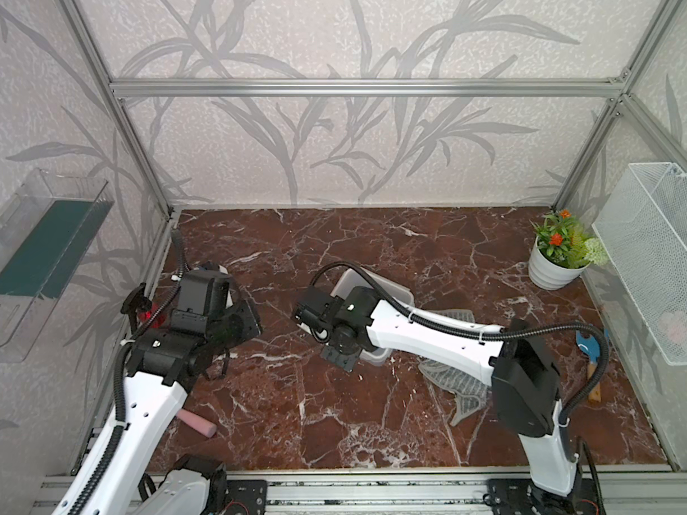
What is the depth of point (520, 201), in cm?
126.9
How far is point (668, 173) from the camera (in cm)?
81.5
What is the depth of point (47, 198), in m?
0.788
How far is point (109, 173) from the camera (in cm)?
99.4
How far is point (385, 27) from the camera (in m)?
0.882
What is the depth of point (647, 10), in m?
0.852
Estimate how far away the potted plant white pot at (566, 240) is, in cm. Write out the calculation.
Physical span ≈ 15.6 cm
Opposite edges: (543, 214), (590, 265)
Span in the image = √((590 - 543)² + (265 - 214)²) = 69 px
Focal length ≈ 410 px
Depth = focal length · physical span / span in the image = 410 · 15.6 / 69 = 92.7 cm
